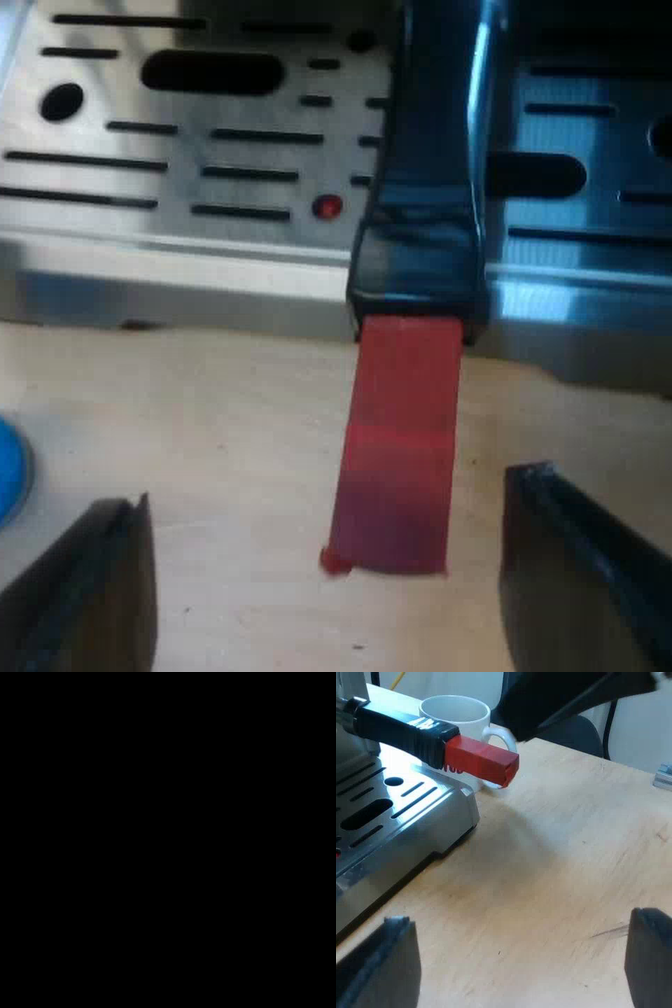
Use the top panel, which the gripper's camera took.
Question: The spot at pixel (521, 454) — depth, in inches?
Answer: ~12.3 in

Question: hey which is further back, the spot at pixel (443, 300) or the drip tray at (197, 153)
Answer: the drip tray at (197, 153)

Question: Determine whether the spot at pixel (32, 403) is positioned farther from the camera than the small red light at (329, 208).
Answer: yes

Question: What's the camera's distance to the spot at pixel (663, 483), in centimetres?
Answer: ~30.1 cm

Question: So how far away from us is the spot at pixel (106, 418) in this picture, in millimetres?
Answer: ~340 mm

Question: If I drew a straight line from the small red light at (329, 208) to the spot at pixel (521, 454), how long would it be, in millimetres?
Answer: ~112 mm

